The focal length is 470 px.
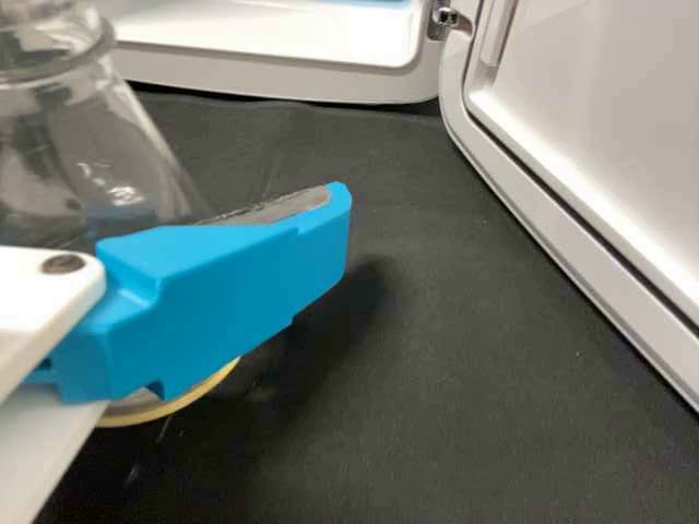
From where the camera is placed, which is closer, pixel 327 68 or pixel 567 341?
pixel 567 341

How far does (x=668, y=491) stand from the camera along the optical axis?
0.462ft

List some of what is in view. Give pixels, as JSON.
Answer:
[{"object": "flask", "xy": [75, 142]}]

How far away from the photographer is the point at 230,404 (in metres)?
0.156

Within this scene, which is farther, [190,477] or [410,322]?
[410,322]

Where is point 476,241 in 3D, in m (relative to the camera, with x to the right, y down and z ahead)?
(0.059, -0.009, 0.213)

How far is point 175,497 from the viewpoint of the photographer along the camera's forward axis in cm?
13.6

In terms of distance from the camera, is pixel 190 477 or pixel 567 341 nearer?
pixel 190 477

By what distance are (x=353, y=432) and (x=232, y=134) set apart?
18.6 centimetres

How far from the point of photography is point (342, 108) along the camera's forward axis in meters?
0.292

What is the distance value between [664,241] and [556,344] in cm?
5.0

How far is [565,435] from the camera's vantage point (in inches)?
5.99

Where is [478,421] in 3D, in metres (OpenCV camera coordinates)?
(0.043, 0.051, 0.154)

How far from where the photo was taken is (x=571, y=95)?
18.0 centimetres

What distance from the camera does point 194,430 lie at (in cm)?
15.0

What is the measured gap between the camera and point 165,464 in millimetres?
143

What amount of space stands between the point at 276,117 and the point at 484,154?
12.4cm

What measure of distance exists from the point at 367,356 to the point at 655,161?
0.113m
